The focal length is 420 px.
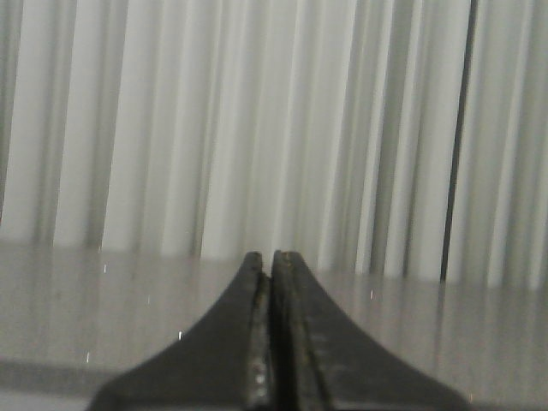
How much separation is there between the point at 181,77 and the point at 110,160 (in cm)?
30.9

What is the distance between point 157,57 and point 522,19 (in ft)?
3.24

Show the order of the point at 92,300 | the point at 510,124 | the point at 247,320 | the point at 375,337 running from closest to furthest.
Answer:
the point at 247,320
the point at 375,337
the point at 92,300
the point at 510,124

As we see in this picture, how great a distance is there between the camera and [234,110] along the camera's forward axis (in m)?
1.16

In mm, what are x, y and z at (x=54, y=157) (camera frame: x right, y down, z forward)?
(-622, -83, 1194)

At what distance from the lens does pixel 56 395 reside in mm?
530

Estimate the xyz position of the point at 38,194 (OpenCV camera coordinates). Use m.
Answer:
(-0.668, 0.023, 1.199)

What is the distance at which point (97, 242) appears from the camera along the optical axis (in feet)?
4.00

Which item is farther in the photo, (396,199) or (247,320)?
(396,199)

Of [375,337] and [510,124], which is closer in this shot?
[375,337]

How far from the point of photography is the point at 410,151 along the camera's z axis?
3.851 feet

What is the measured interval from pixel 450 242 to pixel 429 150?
268 mm

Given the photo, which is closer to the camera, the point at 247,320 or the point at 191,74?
the point at 247,320

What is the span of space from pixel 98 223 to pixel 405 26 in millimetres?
1025

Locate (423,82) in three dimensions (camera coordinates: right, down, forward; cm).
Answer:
(41.3, -28.9, 117.3)

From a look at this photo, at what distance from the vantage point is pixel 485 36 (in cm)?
114.7

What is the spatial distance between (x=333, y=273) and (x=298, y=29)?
669 millimetres

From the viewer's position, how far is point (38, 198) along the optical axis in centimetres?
119.9

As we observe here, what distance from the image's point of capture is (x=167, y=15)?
1.14 meters

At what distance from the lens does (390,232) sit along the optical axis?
1197 mm

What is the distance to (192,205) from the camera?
3.946ft

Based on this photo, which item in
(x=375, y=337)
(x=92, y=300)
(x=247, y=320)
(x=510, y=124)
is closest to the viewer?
(x=247, y=320)

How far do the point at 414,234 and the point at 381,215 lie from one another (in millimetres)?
109
